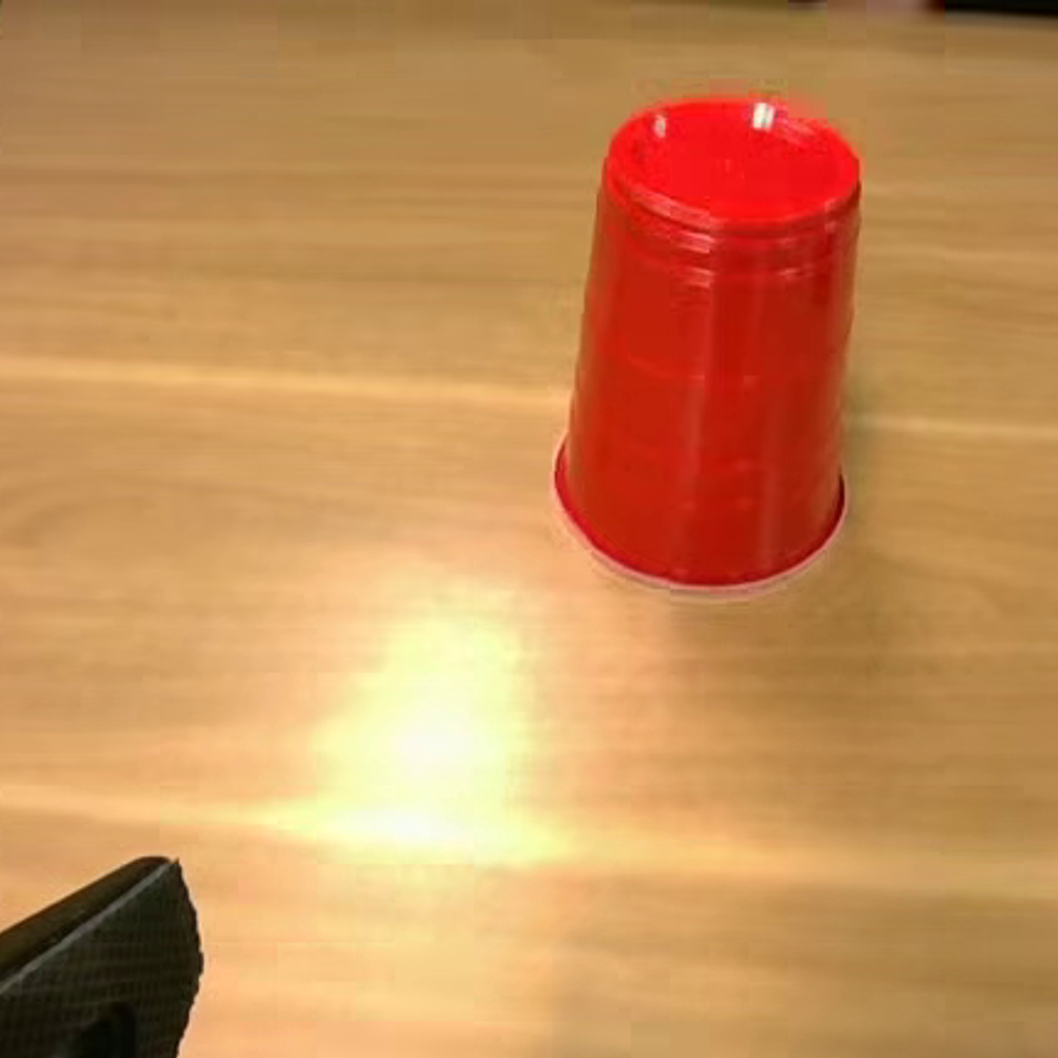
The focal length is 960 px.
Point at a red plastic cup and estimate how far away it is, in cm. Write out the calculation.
Pixel: (698, 477)
Opposite edges: (694, 586), (719, 98)
Apparent size = sqrt((719 - 694)**2 + (586 - 98)**2) = 489 px
Real size ~ 13.4 cm
Distance from the camera = focal length * real size / apparent size = 960 * 13.4 / 489 = 26.3 cm
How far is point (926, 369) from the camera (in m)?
0.362
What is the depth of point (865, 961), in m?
0.229
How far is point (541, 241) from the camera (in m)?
0.405
